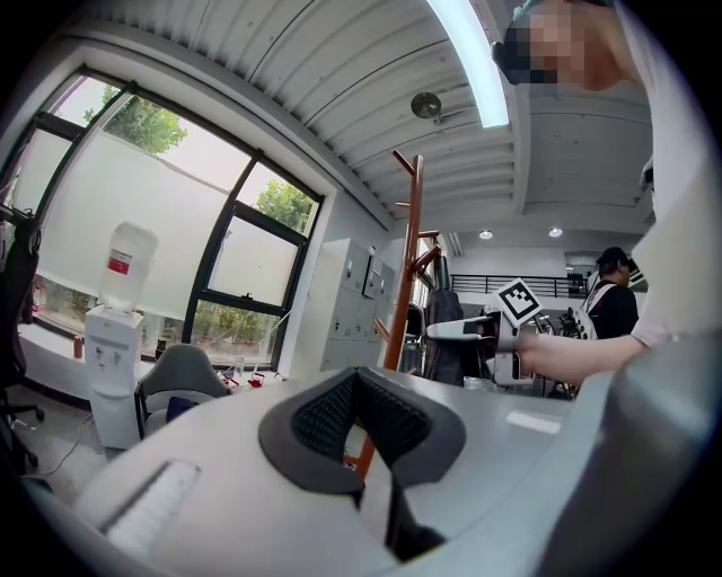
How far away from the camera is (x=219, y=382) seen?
74.7 cm

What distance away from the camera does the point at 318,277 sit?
1633 mm

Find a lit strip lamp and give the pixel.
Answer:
[468,55]

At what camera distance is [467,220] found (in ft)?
6.731

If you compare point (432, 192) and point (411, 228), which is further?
point (432, 192)

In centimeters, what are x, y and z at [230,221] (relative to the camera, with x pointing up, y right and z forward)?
(60.8, -120.3, 131.4)

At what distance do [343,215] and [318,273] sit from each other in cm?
90.6

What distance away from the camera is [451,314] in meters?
0.271

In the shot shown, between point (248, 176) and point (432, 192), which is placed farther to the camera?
point (432, 192)

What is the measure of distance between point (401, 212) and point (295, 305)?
222.1 cm

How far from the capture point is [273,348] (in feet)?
5.738

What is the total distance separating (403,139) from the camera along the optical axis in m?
1.386

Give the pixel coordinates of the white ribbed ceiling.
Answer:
[340,79]

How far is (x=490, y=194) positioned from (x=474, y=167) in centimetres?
53.4

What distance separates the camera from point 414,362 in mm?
2798

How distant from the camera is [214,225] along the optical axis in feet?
3.956

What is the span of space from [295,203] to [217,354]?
186.3 cm

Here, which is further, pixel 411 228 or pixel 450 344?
pixel 411 228

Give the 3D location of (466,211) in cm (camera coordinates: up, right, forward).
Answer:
(106.8, 151.9, 207.0)
